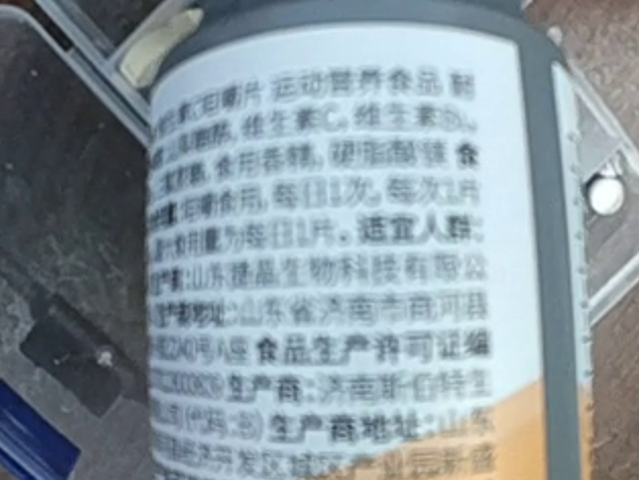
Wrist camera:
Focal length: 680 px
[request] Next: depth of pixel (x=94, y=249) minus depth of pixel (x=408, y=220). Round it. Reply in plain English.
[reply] 8 centimeters.
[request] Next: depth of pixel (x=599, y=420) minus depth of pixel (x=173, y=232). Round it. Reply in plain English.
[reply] 10 centimeters.
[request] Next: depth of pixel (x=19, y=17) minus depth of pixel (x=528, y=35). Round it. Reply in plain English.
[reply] 6 centimeters.
